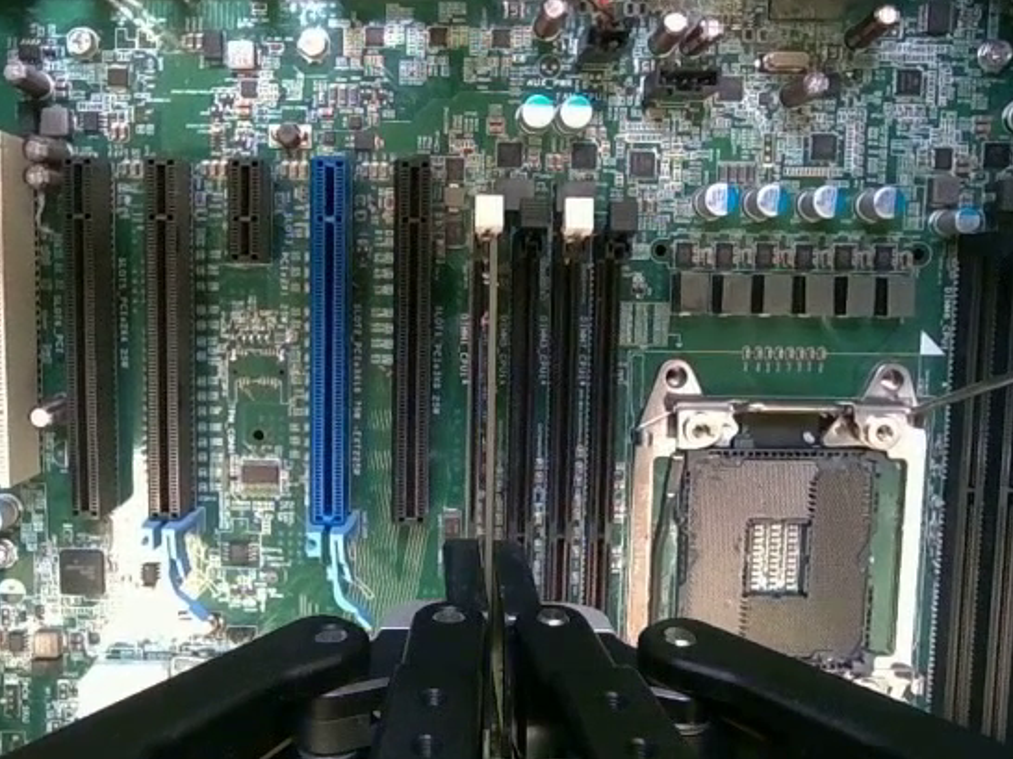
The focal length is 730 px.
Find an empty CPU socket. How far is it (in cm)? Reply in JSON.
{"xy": [785, 553], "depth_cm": 18.9}
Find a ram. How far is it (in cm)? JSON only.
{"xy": [485, 424], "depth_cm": 18.7}
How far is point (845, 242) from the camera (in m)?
0.18
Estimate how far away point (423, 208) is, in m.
0.18
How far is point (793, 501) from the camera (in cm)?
18.8
